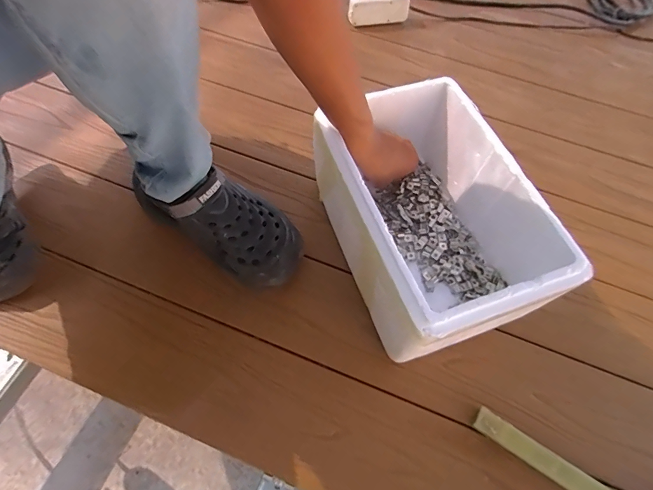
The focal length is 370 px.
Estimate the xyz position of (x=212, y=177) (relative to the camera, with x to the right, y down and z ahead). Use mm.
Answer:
(-157, -93, 510)

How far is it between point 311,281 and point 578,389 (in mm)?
398

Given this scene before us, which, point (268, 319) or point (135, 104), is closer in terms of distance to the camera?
point (135, 104)

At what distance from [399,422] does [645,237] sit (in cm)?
53.0

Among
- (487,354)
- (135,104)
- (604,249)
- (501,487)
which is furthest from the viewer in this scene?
(604,249)

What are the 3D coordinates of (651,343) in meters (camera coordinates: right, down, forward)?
(0.482, 0.146, 0.546)

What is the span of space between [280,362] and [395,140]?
1.136 feet

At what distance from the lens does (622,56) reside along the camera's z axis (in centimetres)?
84.8

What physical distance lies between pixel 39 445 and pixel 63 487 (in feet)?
0.247

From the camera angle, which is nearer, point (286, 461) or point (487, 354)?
point (286, 461)

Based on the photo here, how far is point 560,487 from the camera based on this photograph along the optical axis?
1.478 feet

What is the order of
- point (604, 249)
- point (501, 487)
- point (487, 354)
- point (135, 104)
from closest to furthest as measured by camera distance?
1. point (135, 104)
2. point (501, 487)
3. point (487, 354)
4. point (604, 249)

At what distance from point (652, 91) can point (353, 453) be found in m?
0.952

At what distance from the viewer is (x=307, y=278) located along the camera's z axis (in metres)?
0.561

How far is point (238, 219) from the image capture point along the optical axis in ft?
1.716

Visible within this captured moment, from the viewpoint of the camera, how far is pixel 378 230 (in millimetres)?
417

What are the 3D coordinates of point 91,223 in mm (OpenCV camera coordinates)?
(-377, -34, 596)

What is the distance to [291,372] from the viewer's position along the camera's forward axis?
49.8cm

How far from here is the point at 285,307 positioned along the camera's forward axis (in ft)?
1.770

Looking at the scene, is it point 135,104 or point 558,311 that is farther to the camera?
point 558,311

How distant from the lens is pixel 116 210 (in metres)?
0.613

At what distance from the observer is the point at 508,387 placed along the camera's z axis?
1.636 feet

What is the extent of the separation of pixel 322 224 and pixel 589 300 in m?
0.430
